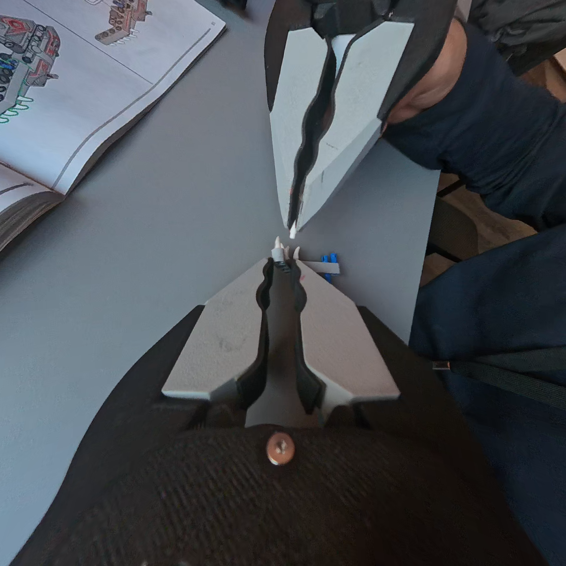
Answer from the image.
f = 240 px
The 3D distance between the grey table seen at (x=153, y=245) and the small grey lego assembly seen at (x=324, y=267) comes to 110 millimetres.
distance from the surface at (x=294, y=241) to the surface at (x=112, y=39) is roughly 177 millimetres
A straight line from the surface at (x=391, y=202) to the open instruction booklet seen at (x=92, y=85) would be 238 millimetres long.
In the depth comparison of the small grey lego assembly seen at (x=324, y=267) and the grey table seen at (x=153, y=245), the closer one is the grey table.
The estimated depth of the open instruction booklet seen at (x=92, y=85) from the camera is 140 millimetres.
